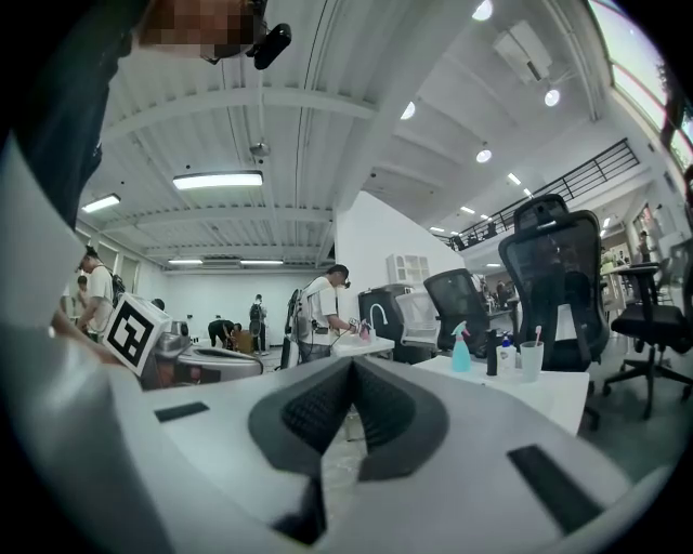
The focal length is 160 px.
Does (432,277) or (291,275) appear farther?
(291,275)

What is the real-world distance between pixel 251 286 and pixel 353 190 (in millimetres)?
4037

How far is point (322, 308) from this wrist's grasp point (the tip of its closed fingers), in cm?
129.2

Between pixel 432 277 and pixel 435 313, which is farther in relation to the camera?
pixel 435 313

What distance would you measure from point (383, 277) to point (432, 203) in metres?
4.849

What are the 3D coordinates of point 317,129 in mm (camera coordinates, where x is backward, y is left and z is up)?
(-1360, 374, 1542)

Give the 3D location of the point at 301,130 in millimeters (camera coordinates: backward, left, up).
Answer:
(-1339, 543, 1528)

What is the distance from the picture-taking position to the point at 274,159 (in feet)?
5.404

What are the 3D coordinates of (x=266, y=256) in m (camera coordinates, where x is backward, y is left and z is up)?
(-4.297, 2.445, 0.530)

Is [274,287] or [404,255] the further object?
[274,287]

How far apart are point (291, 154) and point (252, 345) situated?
4169 millimetres

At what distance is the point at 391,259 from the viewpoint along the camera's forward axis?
11.252 feet

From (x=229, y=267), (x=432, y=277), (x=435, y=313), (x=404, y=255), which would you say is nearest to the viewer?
(x=432, y=277)

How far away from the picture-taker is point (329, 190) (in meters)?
2.371

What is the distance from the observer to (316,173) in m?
1.994

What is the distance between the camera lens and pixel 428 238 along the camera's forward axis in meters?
4.053

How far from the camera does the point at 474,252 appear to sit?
5.130 m

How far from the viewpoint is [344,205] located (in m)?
2.364

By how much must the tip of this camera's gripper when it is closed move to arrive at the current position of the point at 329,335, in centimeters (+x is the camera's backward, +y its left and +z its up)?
(-125.5, 19.8, -47.1)

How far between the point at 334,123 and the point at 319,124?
0.145 meters

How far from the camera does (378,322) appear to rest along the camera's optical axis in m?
1.873

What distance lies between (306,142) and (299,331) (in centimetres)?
200.4

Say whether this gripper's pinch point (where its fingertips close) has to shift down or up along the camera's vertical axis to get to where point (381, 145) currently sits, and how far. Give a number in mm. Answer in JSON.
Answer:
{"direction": "up", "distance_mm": 1380}

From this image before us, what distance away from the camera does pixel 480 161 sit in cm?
380.2

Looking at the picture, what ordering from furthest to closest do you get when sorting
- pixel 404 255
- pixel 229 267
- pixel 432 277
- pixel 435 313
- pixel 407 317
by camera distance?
1. pixel 229 267
2. pixel 404 255
3. pixel 407 317
4. pixel 435 313
5. pixel 432 277

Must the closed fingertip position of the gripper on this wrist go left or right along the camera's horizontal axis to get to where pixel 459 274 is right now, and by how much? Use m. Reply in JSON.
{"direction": "right", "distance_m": 0.679}

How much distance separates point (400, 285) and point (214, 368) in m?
2.011
